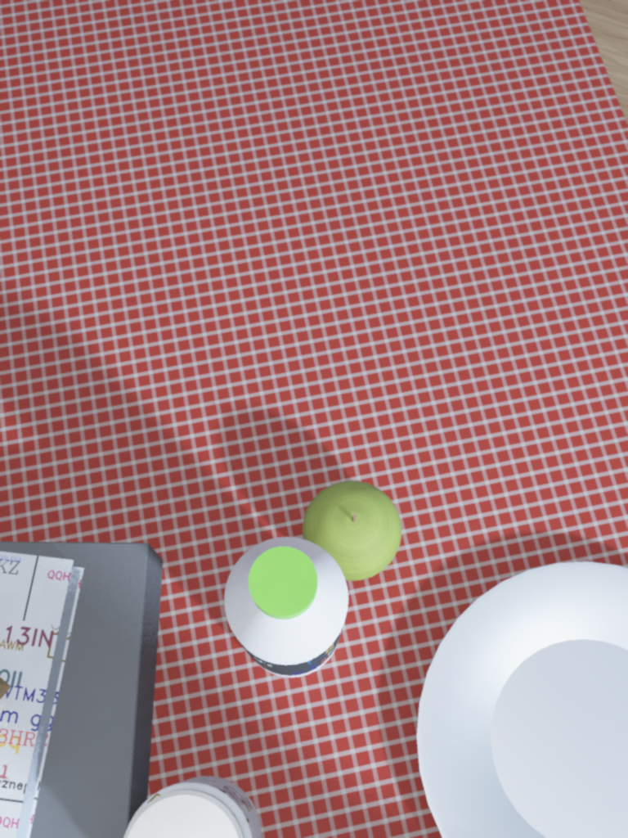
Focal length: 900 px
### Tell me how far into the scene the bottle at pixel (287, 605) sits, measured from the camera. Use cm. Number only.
38.6

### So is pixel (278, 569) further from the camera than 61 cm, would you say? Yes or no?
no

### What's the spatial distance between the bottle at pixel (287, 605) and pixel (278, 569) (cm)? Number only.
1.6

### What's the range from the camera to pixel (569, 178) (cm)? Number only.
65.7

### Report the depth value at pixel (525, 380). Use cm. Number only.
60.4

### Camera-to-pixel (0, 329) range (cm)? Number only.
61.5

